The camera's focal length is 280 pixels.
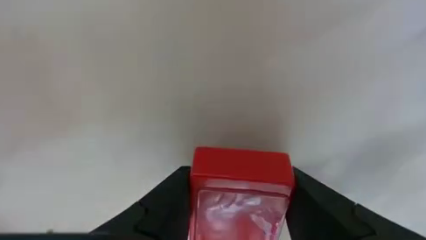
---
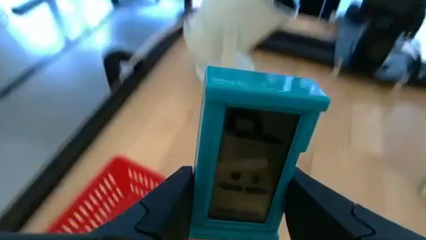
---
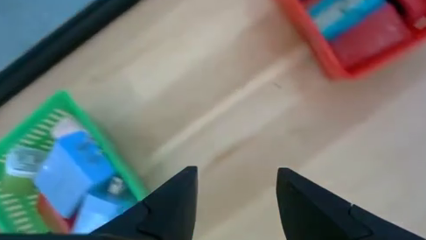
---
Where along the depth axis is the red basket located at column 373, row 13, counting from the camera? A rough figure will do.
0.24 meters.
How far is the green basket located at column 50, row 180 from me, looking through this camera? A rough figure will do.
0.22 meters.
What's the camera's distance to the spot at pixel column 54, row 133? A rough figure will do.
0.25 meters.
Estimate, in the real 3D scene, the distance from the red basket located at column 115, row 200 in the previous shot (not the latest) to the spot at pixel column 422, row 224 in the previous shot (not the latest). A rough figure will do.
0.35 meters.
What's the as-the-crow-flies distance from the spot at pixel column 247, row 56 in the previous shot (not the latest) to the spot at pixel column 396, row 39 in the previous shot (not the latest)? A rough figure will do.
0.24 meters.
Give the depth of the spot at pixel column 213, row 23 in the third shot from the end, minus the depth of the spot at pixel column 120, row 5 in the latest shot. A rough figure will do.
-0.22 meters.
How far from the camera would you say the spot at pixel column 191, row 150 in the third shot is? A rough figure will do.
0.28 meters.
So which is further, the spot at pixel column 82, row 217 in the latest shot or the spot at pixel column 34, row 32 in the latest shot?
The spot at pixel column 34, row 32 in the latest shot.
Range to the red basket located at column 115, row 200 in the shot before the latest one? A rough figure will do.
0.31 meters.
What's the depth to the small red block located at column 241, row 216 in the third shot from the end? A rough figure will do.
0.10 meters.
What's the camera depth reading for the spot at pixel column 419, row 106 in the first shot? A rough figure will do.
0.10 meters.
